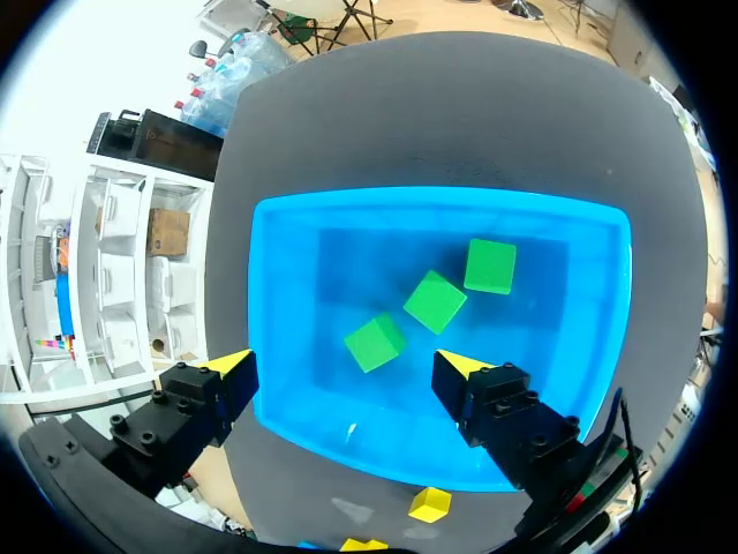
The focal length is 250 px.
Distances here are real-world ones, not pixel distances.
line length the spot at x=498, y=298 to the spot at x=181, y=226: 1552 millimetres.
the spot at x=191, y=319 ↔ the spot at x=238, y=311 distance: 1230 millimetres.
farther from viewpoint the spot at x=554, y=212 vs the spot at x=191, y=319: The spot at x=191, y=319.
the spot at x=498, y=298 camera range: 153 millimetres.
camera-to-spot at x=181, y=226 distance: 1176 millimetres.
